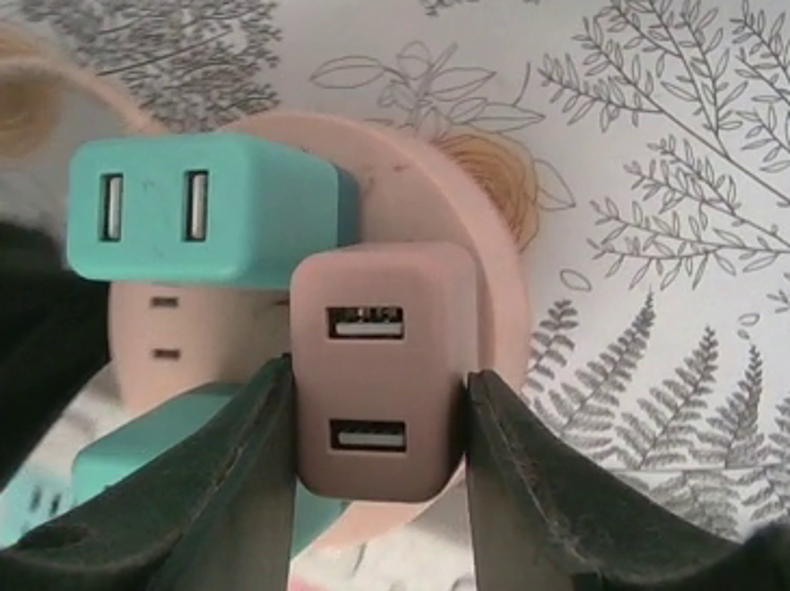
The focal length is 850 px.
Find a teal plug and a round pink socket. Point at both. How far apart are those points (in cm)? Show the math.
Teal plug: pixel (219, 208), depth ≈ 12.9 cm
Round pink socket: pixel (180, 338), depth ≈ 18.4 cm
Offset across the image ≈ 3.1 cm
Depth offset = 18.4 − 12.9 = 5.5 cm
Straight-line distance = √(offset across the image² + depth offset²) = √(3.1² + 5.5²) = 6.3 cm
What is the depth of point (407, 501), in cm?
12.9
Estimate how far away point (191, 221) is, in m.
0.132
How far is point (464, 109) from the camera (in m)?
0.229
